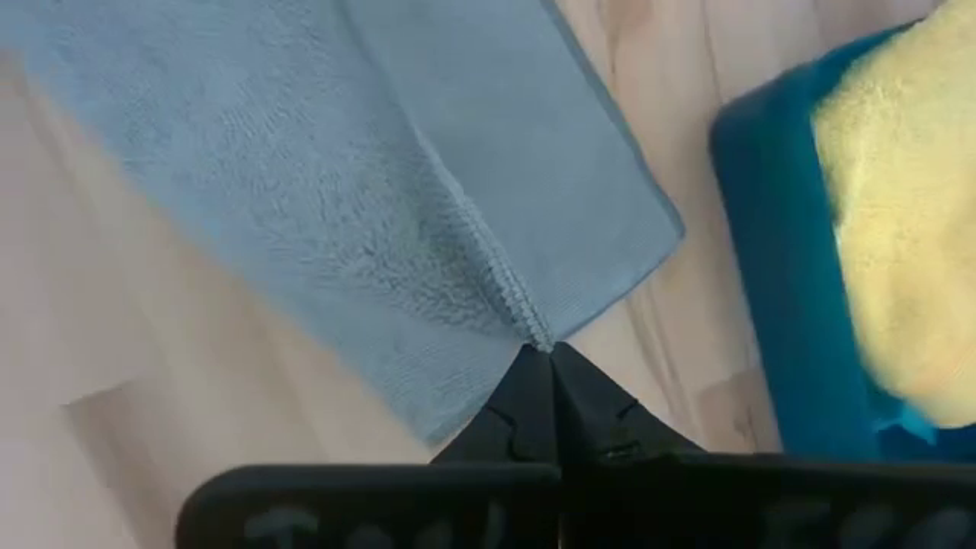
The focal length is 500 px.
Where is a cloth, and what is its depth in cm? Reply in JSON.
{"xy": [377, 144], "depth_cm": 20.6}
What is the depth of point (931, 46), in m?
0.170
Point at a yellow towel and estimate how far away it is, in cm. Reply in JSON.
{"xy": [895, 116], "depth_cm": 17.7}
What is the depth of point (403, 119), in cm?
20.7
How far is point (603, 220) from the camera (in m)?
0.229
